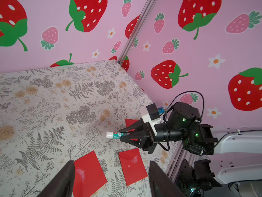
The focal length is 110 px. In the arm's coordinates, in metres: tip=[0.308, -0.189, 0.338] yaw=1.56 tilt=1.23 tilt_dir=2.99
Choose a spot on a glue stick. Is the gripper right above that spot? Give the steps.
Glue stick: at (111, 134)
Spot straight below the gripper: (72, 194)
Offset right in the image: about 0.076 m
Offset up in the image: about 0.137 m
Image right, in the arm's axes = (cos(yaw), sin(yaw)) = (cos(1.56), sin(1.56)) = (0.011, 1.000)
Image up, in the arm's axes = (-sin(yaw), cos(yaw)) = (-1.000, 0.011)
Move = offset right * image right + offset up * image up = 0.076 * (0.011, 1.000) + 0.137 * (-1.000, 0.011) = (-0.136, 0.078) m
Target = tip + move = (0.308, -0.189) + (-0.136, 0.078) = (0.172, -0.111) m
Length of the move = sqrt((-0.136)^2 + 0.078^2) = 0.157 m
Lined up (within 0.02 m)? 0.157 >= 0.02, so no
